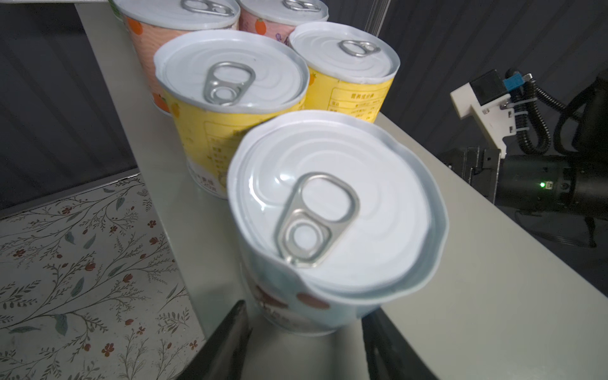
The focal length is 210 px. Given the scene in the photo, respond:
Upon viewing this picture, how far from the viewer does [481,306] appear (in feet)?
0.398

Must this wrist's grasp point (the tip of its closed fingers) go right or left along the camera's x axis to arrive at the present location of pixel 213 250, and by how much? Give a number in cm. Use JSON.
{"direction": "left", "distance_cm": 4.8}

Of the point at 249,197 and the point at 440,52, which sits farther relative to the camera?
the point at 440,52

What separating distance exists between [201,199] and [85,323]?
430mm

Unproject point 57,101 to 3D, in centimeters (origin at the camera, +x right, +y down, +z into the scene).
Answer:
(-45.6, -15.4, 39.3)

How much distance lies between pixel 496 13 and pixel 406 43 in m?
0.212

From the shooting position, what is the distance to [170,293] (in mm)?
403

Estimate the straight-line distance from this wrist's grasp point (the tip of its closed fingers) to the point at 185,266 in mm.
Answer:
63

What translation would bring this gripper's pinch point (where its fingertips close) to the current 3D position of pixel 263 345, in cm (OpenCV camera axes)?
(-1.7, 1.4, 0.1)

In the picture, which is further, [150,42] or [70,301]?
[70,301]

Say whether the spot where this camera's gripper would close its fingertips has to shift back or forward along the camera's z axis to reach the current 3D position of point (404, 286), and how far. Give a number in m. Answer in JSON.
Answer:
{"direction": "back", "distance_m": 0.034}

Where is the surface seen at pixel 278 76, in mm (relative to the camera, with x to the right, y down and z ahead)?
(-14, -57, 114)

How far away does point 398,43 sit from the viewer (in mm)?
663

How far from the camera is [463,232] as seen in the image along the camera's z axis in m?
0.150

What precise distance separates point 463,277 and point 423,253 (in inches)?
3.59

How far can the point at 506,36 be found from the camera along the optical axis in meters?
0.469

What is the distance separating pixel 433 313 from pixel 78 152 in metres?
0.682

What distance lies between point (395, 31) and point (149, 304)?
0.903m

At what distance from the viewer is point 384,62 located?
14.6cm

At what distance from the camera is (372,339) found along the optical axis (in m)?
0.082

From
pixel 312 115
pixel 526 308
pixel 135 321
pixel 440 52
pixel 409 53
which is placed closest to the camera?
pixel 312 115

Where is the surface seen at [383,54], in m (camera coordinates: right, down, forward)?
(0.057, -0.090, 0.152)

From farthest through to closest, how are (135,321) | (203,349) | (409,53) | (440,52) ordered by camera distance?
(409,53)
(440,52)
(135,321)
(203,349)

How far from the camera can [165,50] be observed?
10.5 cm

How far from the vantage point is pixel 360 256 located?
64 millimetres

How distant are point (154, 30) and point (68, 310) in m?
0.484

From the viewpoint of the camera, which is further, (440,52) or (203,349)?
(440,52)
